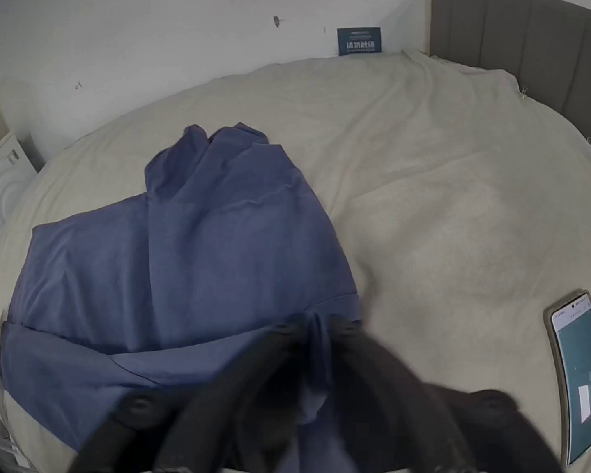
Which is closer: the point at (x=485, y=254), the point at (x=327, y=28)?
The point at (x=485, y=254).
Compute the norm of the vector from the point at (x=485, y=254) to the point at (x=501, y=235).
3 cm.
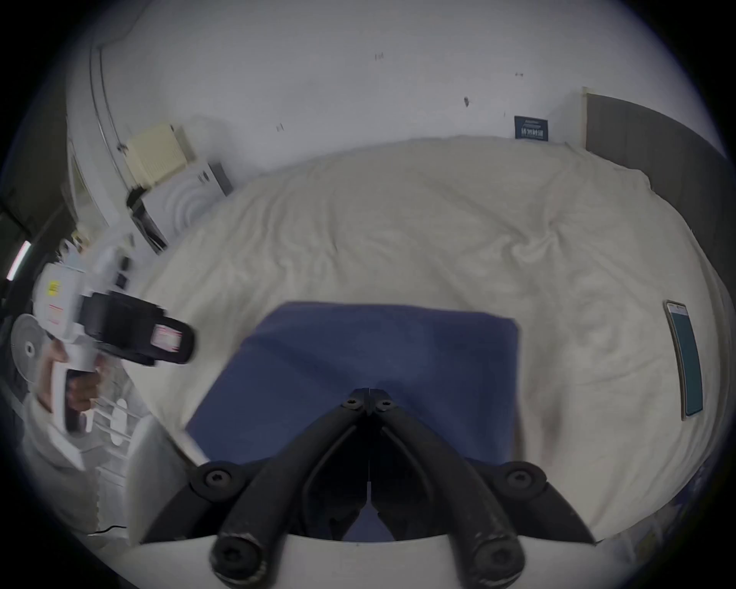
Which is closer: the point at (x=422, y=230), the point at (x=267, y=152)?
The point at (x=422, y=230).
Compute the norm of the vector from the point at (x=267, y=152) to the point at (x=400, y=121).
82 cm.
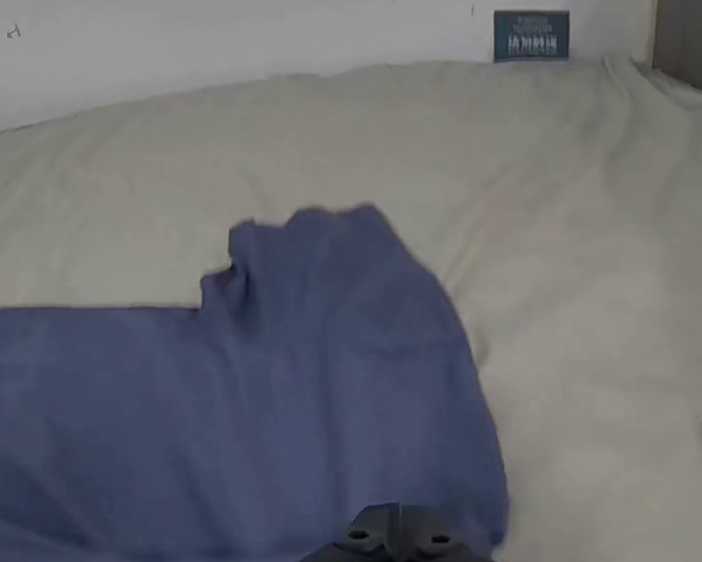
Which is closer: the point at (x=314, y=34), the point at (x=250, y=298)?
The point at (x=250, y=298).
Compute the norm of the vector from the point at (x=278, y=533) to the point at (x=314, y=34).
105 cm.
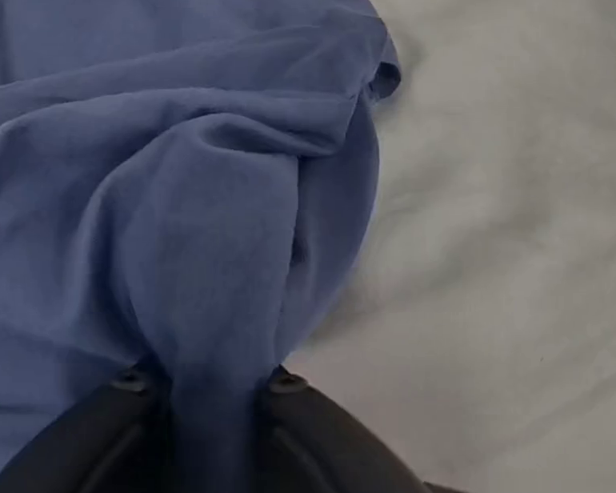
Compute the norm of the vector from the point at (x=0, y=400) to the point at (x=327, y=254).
10 cm.
